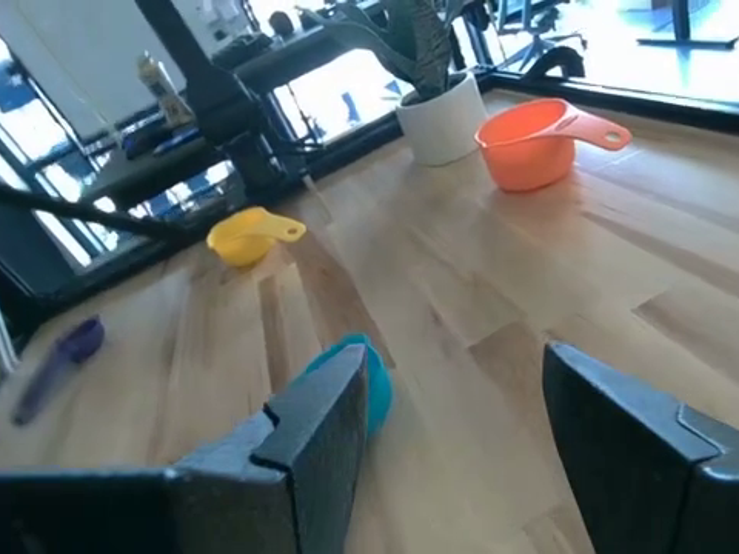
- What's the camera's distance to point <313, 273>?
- 19.4 inches.
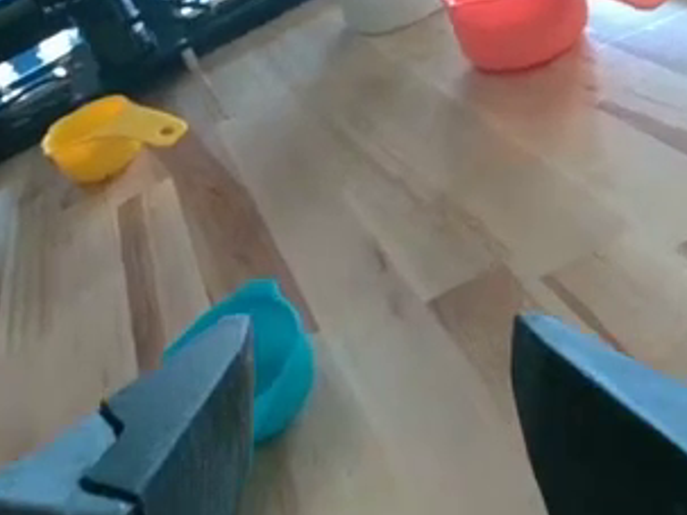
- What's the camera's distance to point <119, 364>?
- 14.5 inches.
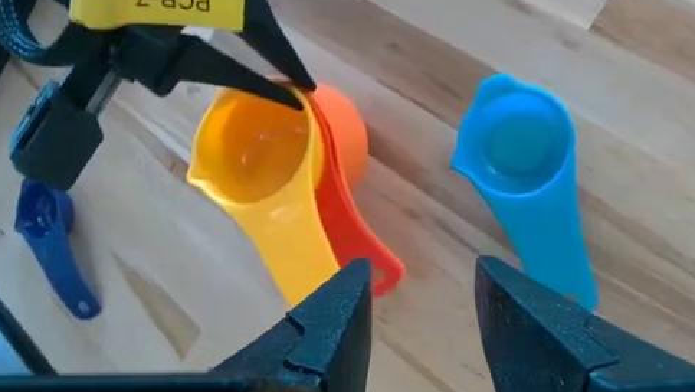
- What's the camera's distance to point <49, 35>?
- 18.7 inches.
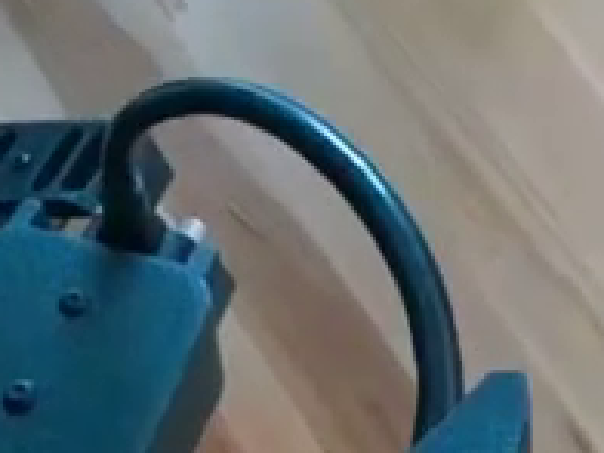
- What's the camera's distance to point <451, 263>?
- 16.2 inches.
